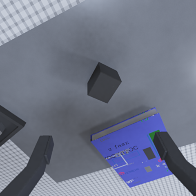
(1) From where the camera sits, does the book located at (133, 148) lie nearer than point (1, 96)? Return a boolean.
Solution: false
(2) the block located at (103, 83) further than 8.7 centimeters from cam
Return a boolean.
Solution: true
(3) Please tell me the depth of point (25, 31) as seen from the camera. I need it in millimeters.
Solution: 190
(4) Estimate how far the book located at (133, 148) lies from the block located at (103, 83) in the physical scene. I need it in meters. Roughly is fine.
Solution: 0.17
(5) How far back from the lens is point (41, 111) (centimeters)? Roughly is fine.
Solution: 26
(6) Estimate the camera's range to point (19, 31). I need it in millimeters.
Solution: 190
